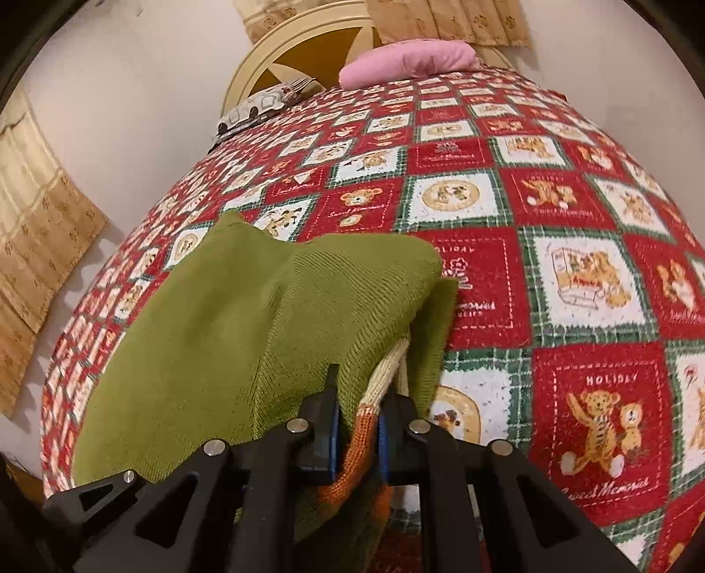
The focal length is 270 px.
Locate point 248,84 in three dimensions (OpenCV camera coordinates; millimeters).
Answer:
(-676, -1395, 1196)

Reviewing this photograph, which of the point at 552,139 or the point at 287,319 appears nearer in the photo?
the point at 287,319

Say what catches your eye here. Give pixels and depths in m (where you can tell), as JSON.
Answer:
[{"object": "small sweater", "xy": [247, 326], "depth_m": 0.142}, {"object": "bed", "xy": [550, 185], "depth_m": 0.181}, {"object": "rounded cream headboard", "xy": [304, 48]}, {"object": "pink pillow", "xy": [409, 61]}]

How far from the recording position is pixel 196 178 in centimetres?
78.2

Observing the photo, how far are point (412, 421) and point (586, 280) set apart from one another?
142 mm

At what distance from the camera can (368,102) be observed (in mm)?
575

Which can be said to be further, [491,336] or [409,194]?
[409,194]

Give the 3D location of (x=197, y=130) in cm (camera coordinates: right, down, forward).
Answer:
(-121.9, -134.8, 151.1)

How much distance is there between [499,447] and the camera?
6.5 cm

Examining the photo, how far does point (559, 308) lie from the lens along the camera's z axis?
0.122 m

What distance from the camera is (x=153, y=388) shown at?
125 mm

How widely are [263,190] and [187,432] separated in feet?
1.062

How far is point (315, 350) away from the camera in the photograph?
115mm

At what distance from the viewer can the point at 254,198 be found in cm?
33.9

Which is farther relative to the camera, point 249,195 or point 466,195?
point 249,195

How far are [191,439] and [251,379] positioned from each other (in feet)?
0.159

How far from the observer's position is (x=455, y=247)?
0.576ft

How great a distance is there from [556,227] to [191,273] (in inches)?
10.89
